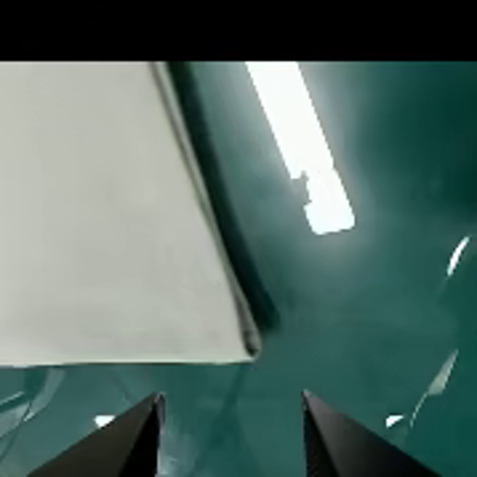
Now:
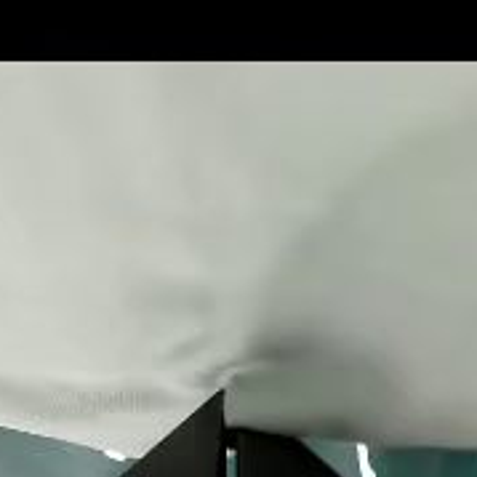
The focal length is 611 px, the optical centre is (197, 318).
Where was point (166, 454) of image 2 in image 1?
on the gripper
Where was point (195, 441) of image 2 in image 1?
on the gripper
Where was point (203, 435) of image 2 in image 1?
on the gripper
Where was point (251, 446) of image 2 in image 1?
on the gripper
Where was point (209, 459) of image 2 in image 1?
on the gripper
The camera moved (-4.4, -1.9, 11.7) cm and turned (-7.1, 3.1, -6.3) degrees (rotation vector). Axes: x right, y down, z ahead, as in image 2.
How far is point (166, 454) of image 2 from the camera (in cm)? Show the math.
Match in image 1: it moves with the camera, so can't triangulate
Depth: about 12.5 cm
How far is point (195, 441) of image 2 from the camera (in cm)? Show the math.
Match in image 1: it moves with the camera, so can't triangulate
Depth: about 13.2 cm
